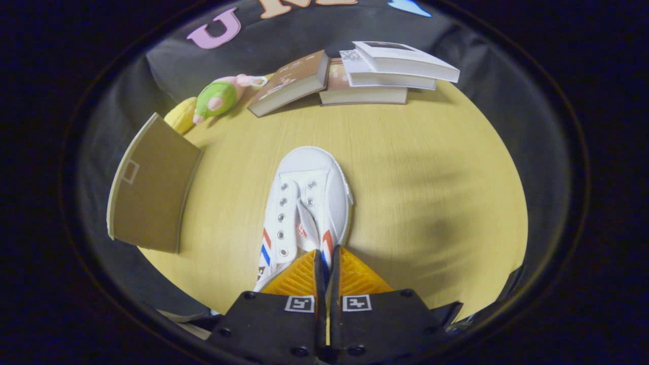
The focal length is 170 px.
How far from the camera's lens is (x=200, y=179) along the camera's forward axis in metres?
0.28

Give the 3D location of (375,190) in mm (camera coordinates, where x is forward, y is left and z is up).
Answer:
(204, -59, -3)

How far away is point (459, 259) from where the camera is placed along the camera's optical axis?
0.470 ft

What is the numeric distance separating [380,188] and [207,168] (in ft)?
1.11

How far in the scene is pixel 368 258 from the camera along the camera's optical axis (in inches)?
6.79

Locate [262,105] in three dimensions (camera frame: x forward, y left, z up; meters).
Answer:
(0.276, 0.132, 0.193)

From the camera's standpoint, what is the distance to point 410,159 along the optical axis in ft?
0.69

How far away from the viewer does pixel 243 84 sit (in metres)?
0.32

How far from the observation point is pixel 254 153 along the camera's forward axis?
27.1 centimetres

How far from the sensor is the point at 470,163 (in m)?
0.19

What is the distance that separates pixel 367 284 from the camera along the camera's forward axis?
0.287 feet

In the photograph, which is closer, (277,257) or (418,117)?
(277,257)

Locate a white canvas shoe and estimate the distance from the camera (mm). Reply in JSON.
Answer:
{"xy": [310, 197], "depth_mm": 164}

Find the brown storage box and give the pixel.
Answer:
[152,187]

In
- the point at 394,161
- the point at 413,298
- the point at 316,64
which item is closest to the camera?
the point at 413,298

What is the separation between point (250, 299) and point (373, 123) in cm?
28.8

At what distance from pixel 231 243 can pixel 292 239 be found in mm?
136

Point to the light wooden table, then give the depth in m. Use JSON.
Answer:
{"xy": [436, 168], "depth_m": 0.197}

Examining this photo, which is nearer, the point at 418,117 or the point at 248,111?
the point at 418,117

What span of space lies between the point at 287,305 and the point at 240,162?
0.28m
